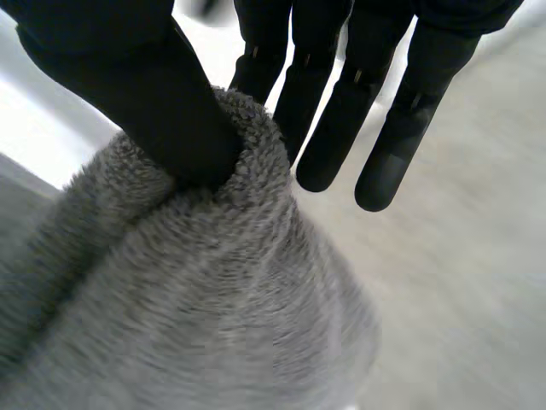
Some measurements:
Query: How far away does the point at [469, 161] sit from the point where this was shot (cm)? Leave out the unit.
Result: 70.8
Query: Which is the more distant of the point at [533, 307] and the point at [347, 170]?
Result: point at [347, 170]
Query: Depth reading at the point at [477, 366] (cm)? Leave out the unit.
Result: 54.0
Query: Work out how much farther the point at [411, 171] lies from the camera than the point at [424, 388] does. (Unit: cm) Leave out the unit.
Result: 20.5
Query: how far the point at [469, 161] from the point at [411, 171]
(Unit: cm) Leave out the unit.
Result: 11.7
